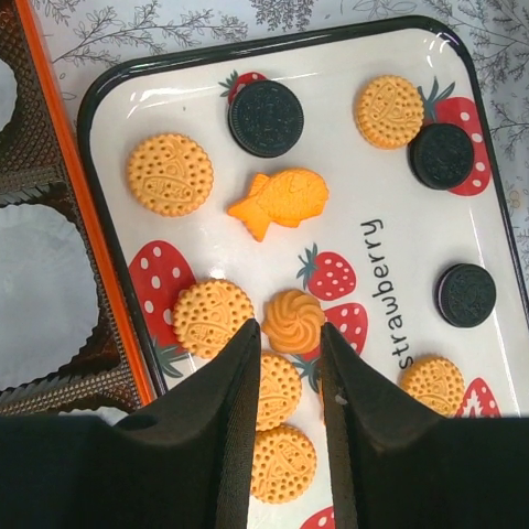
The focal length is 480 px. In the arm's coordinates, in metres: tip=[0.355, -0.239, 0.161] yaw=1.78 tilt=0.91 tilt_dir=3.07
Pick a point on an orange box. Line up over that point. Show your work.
Orange box: pixel (65, 165)
Where the gripper would land: (218, 299)
Offset right in the image ≈ -0.078 m
Offset up in the image ≈ 0.067 m
Image right, in the arm's axes = (cos(yaw), sin(yaw)) = (cos(1.78), sin(1.78)) = (-0.208, 0.978)
Image up, in the arm's axes = (-sin(yaw), cos(yaw)) = (-0.978, -0.208)
Move = offset right × image right + offset up × image up = -0.078 × (-0.208, 0.978) + 0.067 × (-0.978, -0.208) = (-0.049, -0.090) m
Target = tip + move = (0.355, -0.239) + (-0.049, -0.090) = (0.306, -0.329) m
Length of the move = √((-0.049)² + (-0.090)²) = 0.102 m
Lined up already (within 0.02 m)? 0.102 ≥ 0.02, so no
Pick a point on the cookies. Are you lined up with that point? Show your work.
Cookies: pixel (170, 174)
Where the gripper would land: (218, 299)
Offset right in the image ≈ -0.028 m
Offset up in the image ≈ 0.072 m
Image right, in the arm's axes = (cos(yaw), sin(yaw)) = (cos(1.78), sin(1.78)) = (-0.208, 0.978)
Image up, in the arm's axes = (-sin(yaw), cos(yaw)) = (-0.978, -0.208)
Move = offset right × image right + offset up × image up = -0.028 × (-0.208, 0.978) + 0.072 × (-0.978, -0.208) = (-0.065, -0.042) m
Target = tip + move = (0.355, -0.239) + (-0.065, -0.042) = (0.290, -0.281) m
Length of the move = √((-0.065)² + (-0.042)²) = 0.077 m
Lined up (within 0.02 m)? 0.077 ≥ 0.02, so no
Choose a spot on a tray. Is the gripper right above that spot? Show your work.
Tray: pixel (161, 109)
Where the gripper would land: (218, 299)
Offset right in the image ≈ -0.032 m
Offset up in the image ≈ 0.113 m
Image right, in the arm's axes = (cos(yaw), sin(yaw)) = (cos(1.78), sin(1.78)) = (-0.208, 0.978)
Image up, in the arm's axes = (-sin(yaw), cos(yaw)) = (-0.978, -0.208)
Move = offset right × image right + offset up × image up = -0.032 × (-0.208, 0.978) + 0.113 × (-0.978, -0.208) = (-0.104, -0.055) m
Target = tip + move = (0.355, -0.239) + (-0.104, -0.055) = (0.251, -0.294) m
Length of the move = √((-0.104)² + (-0.055)²) = 0.118 m
Lined up (within 0.02 m)? 0.118 ≥ 0.02, so no
